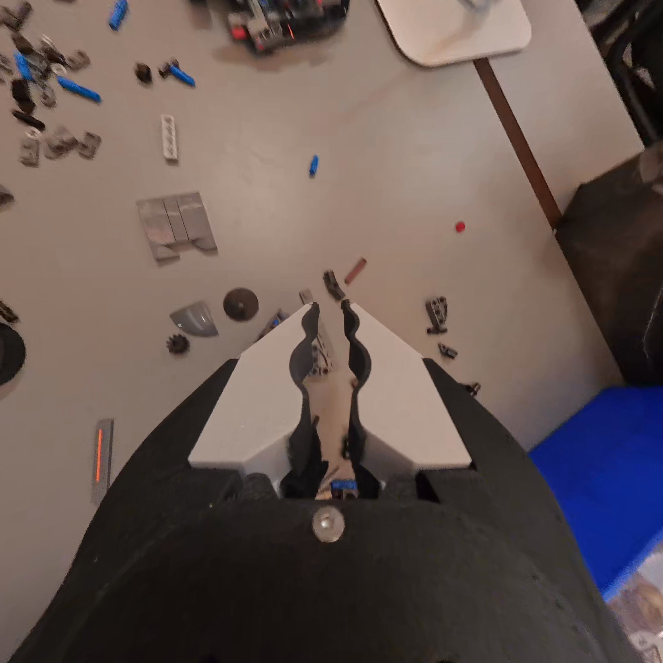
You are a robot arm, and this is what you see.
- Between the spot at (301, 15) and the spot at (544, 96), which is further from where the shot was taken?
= spot at (544, 96)
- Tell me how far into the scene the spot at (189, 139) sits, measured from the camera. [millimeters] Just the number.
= 207
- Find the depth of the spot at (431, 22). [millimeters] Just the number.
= 266
